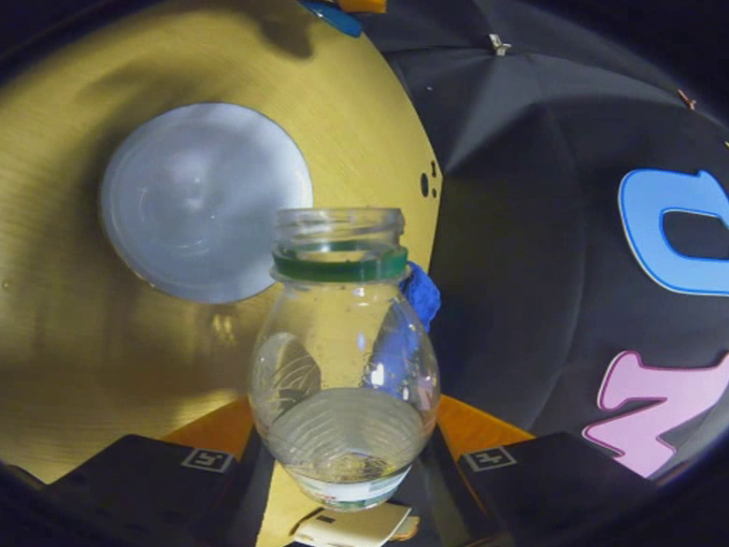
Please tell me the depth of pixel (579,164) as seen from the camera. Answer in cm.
38.1
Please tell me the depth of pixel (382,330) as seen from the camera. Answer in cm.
8.0
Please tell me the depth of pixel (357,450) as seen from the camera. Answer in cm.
7.7
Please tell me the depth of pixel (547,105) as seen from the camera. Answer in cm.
36.9
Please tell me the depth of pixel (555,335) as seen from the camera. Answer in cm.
42.3
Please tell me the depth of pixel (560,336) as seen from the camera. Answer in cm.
41.7
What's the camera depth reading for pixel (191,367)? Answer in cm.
12.3
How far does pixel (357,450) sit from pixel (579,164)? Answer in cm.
56.0
